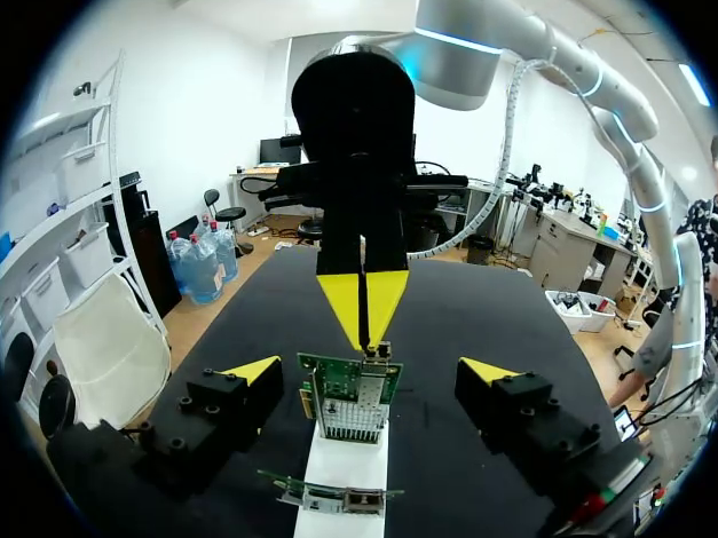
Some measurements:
Q1. How far does the camera sit from point (167, 244), in centimetres? Roughly is fine. Return JSON.
A1. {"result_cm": 146}

Q2. Find the distance between point (402, 335) and the camera. (in centimetres) Roughly is fine. Return JSON.
A2. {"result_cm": 36}

Q3. How far does the camera sit from the board at (355, 396), in centimetres? Roughly is fine. Return JSON.
A3. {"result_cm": 15}

Q4. What's the as-the-crow-flies distance from point (425, 403) to the board at (355, 396), in centimetres? Roughly is fine. Return JSON.
A4. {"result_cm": 15}

Q5. Camera-to-point (470, 131) range, in centimetres? Roughly is fine. Return JSON.
A5. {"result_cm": 222}

Q6. What's the range from the camera to point (219, 110), in centimetres? Roughly is fine. Return JSON.
A6. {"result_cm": 182}

Q7. Which one is deeper in the image, point (425, 403) or point (235, 358)? Return JSON.
A7. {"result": "point (235, 358)"}

